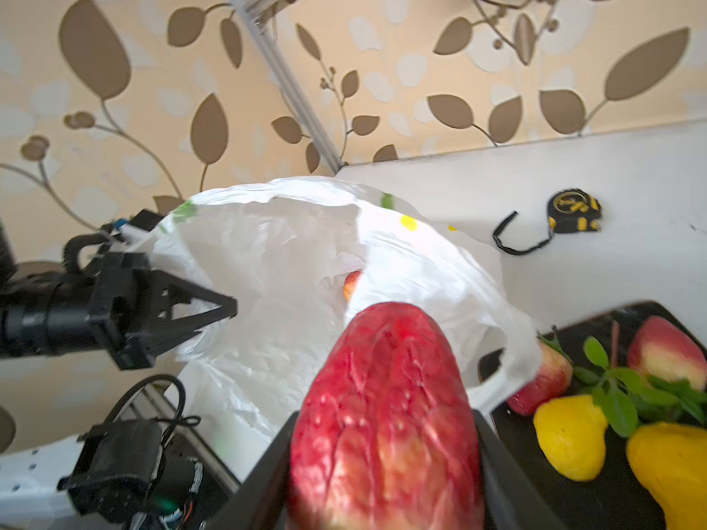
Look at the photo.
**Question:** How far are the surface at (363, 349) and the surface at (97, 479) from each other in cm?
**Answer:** 43.8 cm

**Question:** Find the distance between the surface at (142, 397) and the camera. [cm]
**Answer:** 67.8 cm

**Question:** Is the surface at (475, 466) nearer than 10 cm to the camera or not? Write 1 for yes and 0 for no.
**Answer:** 1

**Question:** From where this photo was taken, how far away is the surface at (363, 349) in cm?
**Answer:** 8.2 cm

